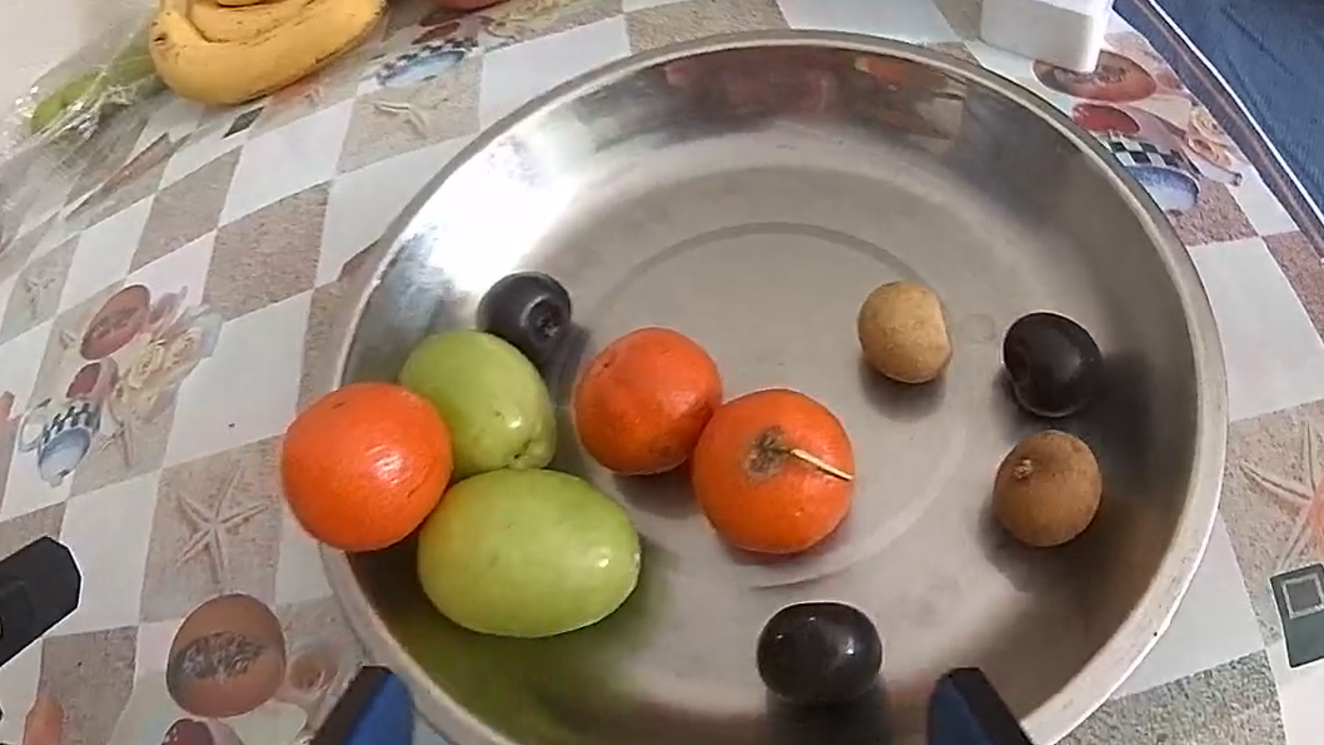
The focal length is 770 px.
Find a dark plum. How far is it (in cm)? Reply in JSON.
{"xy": [817, 649], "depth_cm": 15.1}
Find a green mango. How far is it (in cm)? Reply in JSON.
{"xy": [518, 552], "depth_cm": 16.1}
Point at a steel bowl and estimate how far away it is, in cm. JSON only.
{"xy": [727, 190], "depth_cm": 23.8}
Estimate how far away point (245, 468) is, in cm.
23.6
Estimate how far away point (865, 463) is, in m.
0.190
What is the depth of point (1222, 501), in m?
0.163
